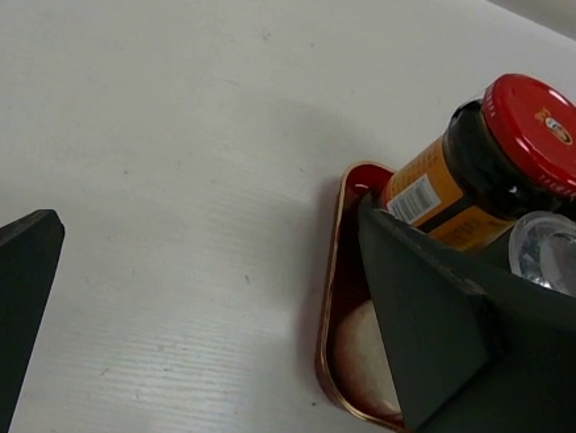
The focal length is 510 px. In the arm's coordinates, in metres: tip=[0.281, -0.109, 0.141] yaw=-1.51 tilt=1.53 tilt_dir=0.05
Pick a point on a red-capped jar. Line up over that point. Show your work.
Red-capped jar: at (518, 152)
Going straight down, the gripper lands at: (111, 348)
Gap right in the picture ≈ 0.138 m
Gap up in the picture ≈ 0.061 m
Picture right, in the arm's axes = (cos(yaw), sin(yaw)) = (cos(-1.51), sin(-1.51)) = (0.061, -0.998)
Picture up, in the arm's axes = (-sin(yaw), cos(yaw)) = (0.998, 0.061)
Move = gap right × picture right + gap up × picture up = 0.138 × (0.061, -0.998) + 0.061 × (0.998, 0.061) = (0.069, -0.134) m
Goal = tip + move = (0.281, -0.109) + (0.069, -0.134) = (0.350, -0.243) m
Length of the move = √(0.069² + (-0.134)²) = 0.151 m
Lined up before moving (within 0.02 m)? 0.151 ≥ 0.02, so no
